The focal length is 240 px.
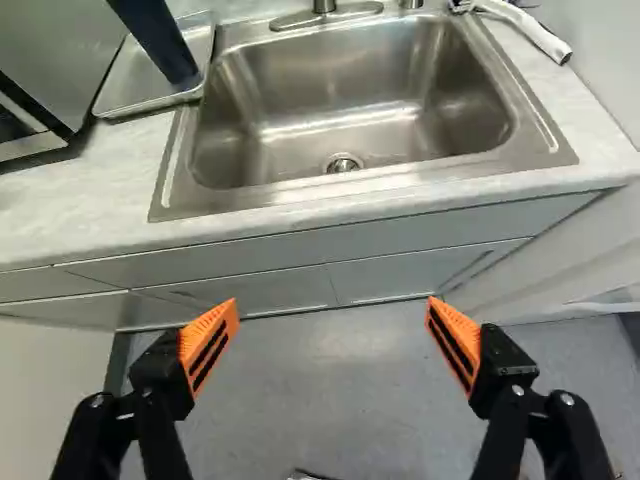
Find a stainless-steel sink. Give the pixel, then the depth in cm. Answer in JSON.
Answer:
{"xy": [340, 111], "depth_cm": 59.7}

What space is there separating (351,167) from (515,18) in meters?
0.397

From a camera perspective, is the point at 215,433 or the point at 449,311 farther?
the point at 215,433

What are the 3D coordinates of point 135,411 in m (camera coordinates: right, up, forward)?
(-0.080, -0.067, 0.097)

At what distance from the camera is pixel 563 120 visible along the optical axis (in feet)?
1.122

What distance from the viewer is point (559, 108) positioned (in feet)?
1.140

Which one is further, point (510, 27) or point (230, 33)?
point (230, 33)

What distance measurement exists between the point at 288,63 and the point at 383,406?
984 millimetres

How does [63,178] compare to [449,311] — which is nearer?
[449,311]

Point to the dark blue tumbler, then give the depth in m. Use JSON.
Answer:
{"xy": [161, 45], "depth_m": 0.369}

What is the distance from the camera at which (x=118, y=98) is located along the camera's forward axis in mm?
419

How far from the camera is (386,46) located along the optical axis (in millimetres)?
492

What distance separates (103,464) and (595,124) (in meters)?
0.567

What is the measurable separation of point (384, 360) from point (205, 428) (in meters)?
0.640

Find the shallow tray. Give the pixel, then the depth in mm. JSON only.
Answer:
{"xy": [141, 84], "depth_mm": 438}

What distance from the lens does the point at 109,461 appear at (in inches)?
3.64

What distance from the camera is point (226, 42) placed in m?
0.507

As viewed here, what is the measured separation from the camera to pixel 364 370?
819mm

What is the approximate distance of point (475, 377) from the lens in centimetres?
11.8

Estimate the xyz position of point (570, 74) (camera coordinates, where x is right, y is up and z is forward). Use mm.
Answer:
(371, 270, 352)
